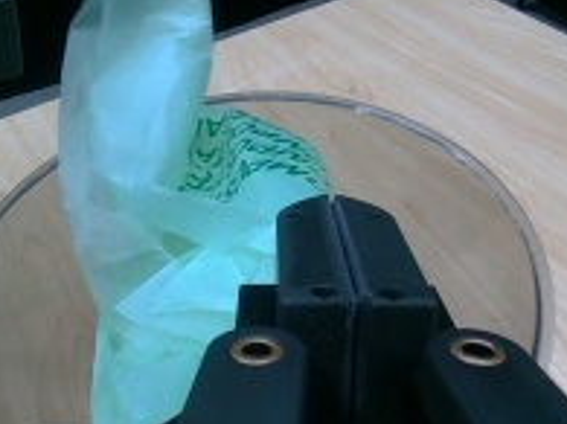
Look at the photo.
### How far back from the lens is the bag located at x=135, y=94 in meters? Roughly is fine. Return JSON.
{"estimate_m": 0.16}

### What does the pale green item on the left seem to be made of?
It seems to be made of thin, crinkled plastic film.

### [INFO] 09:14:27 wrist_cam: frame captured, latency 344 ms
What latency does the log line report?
344 ms

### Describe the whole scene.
A black two-fingered gripper reaches in from the bottom of the view, its fingers close together, beside a crumpled pale green plastic bag with darker green printing. Behind them is a large round shape with a thin greyish rim, on a light surface with a wood-grain look. The top corners of the view are dark.

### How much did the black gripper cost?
The photo can't tell.

